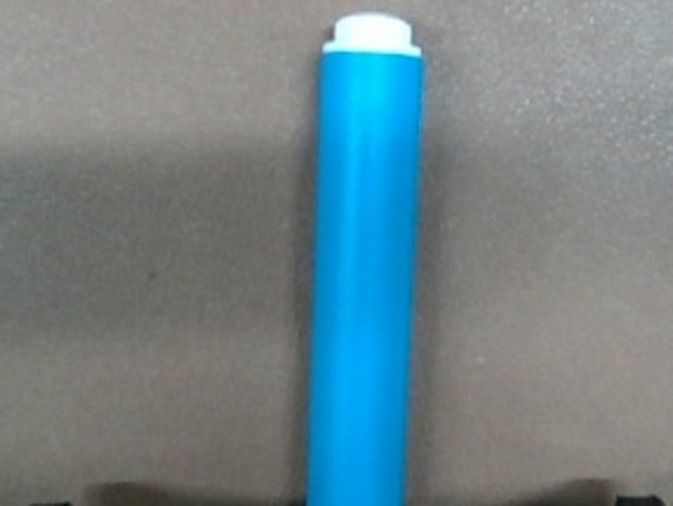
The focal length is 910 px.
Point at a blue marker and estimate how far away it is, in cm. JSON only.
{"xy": [372, 64], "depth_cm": 13.4}
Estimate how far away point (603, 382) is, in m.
0.15
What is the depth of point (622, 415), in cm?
15.1
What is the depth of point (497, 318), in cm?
15.0
